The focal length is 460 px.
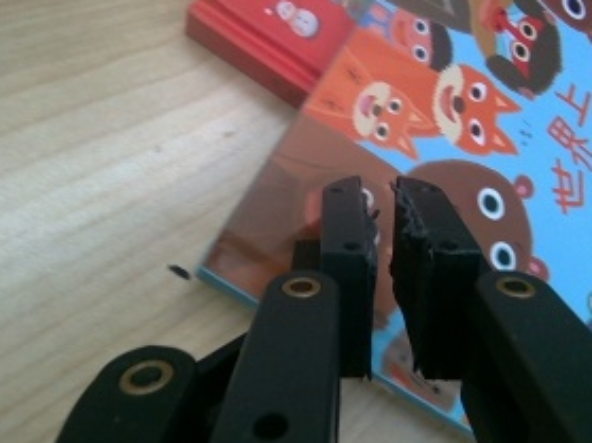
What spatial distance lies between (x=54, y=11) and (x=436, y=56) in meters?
0.108

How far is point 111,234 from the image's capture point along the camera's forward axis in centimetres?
11.7

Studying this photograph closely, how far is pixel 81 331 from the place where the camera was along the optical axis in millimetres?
110

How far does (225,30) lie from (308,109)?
1.58 inches

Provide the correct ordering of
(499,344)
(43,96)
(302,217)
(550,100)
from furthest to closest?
(550,100)
(43,96)
(302,217)
(499,344)

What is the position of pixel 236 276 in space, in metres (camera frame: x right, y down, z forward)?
(-0.012, 0.011, 0.095)

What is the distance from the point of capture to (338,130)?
0.353 ft

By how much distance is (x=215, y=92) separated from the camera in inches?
5.30

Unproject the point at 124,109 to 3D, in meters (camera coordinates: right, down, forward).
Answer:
(-0.045, -0.030, 0.125)

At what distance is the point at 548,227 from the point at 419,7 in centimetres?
8.0

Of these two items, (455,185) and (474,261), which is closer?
(474,261)

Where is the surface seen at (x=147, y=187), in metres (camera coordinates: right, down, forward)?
(-0.038, -0.009, 0.122)

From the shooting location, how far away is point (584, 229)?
14.0cm

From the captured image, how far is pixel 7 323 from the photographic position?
107 mm

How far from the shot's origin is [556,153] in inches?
5.69

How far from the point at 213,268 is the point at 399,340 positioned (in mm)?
45

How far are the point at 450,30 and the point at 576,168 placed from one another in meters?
0.062

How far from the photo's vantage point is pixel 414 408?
13.1 centimetres

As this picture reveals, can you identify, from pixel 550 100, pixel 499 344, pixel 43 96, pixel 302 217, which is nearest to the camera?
pixel 499 344

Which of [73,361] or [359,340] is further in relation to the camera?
[73,361]

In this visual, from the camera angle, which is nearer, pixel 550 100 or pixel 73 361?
pixel 73 361

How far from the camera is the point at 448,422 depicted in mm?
121

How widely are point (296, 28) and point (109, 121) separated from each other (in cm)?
5.9
